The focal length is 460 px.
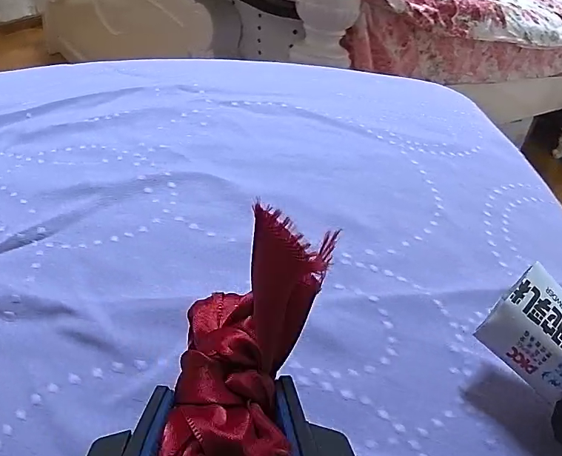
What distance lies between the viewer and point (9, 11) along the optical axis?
7.030 feet

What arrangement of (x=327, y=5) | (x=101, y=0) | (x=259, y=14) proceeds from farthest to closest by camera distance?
(x=101, y=0)
(x=259, y=14)
(x=327, y=5)

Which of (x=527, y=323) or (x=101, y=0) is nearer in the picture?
(x=527, y=323)

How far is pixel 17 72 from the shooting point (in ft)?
1.086

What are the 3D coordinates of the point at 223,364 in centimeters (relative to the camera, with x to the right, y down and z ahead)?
(-1.4, 3.4, 10.8)

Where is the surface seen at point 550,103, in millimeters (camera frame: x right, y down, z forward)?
(1040, -501, 1479)

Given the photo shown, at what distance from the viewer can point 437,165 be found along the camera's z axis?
0.273 m

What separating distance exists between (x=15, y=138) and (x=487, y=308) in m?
0.280

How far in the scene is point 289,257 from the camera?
0.336 ft

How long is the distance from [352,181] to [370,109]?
9.9 cm

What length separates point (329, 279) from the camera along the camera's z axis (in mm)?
188

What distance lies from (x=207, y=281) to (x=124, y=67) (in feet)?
0.798

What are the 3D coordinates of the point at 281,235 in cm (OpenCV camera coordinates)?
(0.0, 0.2, 10.1)

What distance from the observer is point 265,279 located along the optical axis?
10.6 cm

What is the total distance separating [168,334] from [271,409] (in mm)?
64

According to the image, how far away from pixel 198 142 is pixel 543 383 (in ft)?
0.699

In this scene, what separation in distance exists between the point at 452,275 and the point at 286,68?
23.5 cm

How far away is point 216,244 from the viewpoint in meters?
0.195

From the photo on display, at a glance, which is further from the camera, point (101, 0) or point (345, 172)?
point (101, 0)

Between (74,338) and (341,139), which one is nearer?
(74,338)

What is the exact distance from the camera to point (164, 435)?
0.093 metres

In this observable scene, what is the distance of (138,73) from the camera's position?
331 mm

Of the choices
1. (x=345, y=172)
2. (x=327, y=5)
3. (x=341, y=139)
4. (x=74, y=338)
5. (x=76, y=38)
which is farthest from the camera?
(x=76, y=38)
